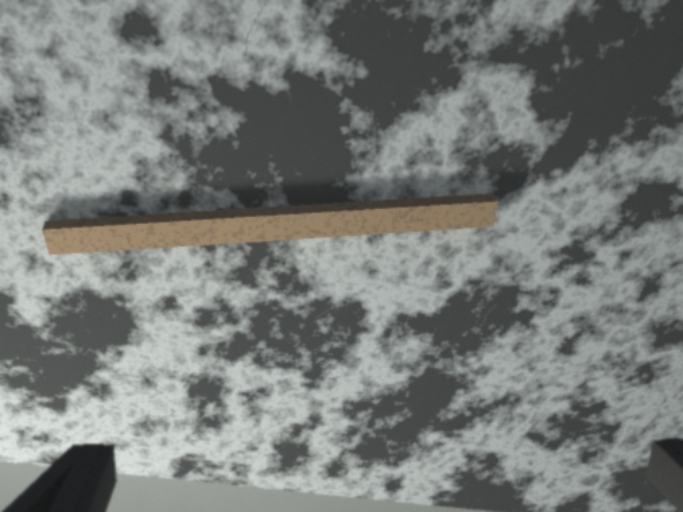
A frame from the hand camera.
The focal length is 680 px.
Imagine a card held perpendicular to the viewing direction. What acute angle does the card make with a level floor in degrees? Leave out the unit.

36

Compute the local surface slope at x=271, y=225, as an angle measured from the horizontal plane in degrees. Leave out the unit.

0

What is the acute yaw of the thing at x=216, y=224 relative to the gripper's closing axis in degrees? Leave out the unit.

3

